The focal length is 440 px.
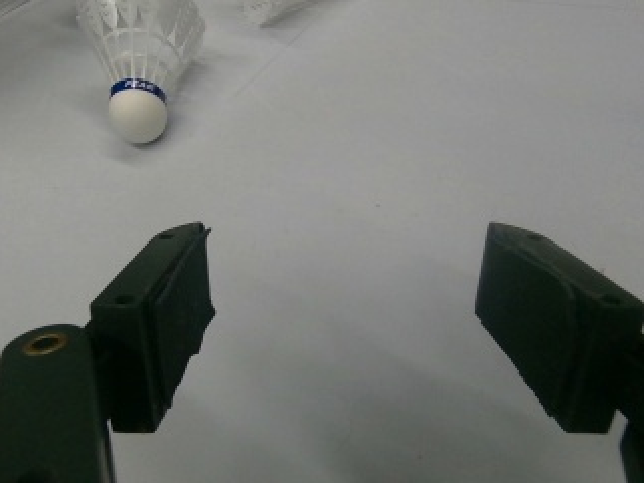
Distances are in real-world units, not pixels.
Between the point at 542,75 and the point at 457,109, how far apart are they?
0.05 metres

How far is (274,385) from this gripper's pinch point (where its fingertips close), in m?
0.04

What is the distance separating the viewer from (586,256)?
146mm

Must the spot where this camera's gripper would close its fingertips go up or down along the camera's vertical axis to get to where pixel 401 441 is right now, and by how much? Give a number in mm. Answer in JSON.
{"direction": "down", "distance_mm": 44}

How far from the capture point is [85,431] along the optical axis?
0.05 m

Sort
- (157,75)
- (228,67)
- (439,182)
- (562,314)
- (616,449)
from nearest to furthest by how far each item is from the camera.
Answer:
(562,314) → (616,449) → (439,182) → (157,75) → (228,67)

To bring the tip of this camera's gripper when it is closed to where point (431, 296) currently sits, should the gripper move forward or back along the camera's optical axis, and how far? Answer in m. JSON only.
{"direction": "forward", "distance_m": 0.029}

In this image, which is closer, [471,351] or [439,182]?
[471,351]

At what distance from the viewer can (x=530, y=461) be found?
110 millimetres

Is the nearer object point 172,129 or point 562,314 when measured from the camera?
point 562,314

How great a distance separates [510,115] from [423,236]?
7.9 cm

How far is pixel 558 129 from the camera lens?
0.603 feet

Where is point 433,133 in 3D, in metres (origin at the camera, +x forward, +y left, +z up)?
(0.189, -0.048, 0.046)

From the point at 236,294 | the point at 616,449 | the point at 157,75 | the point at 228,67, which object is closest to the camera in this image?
the point at 616,449

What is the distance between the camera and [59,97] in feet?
0.80

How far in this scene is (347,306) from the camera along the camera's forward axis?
141 millimetres

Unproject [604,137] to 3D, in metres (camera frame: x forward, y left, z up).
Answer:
(0.179, -0.114, 0.042)

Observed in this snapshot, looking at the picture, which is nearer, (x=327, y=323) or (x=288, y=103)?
(x=327, y=323)

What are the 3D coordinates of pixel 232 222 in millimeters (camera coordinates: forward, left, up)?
(169, 35, 7)

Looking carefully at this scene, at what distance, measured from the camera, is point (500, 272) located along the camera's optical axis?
9.3 centimetres

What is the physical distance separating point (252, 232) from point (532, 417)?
0.11 metres

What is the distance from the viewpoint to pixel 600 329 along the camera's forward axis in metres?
0.07

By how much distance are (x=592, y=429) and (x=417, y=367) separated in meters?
0.06

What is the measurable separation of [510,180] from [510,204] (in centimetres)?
1.3

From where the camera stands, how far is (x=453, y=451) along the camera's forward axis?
0.11 meters

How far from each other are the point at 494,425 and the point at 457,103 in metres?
0.14

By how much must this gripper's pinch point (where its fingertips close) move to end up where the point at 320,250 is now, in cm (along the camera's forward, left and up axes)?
(4.4, 0.6, 0.5)
